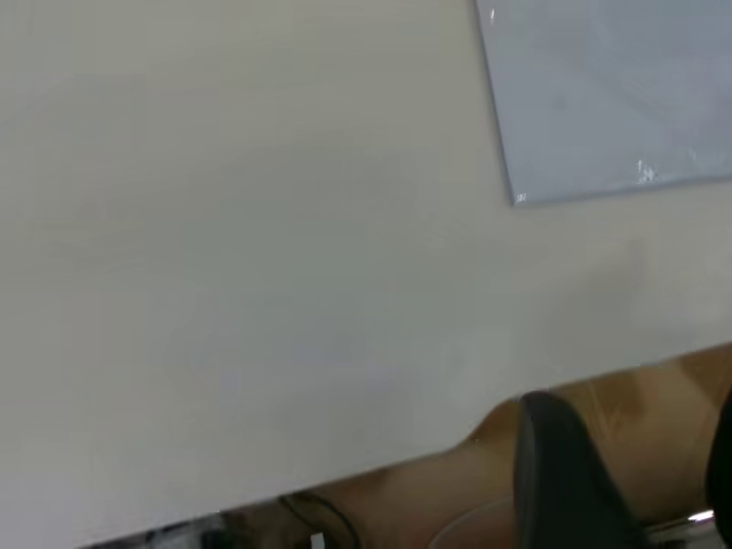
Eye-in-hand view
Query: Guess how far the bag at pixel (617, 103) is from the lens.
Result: ~578 millimetres
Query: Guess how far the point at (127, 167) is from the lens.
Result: ~565 millimetres
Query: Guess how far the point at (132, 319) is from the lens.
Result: ~534 millimetres
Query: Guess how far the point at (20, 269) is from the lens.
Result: ~544 millimetres
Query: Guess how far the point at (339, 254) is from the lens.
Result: ~547 millimetres
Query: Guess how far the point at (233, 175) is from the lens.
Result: ~564 millimetres
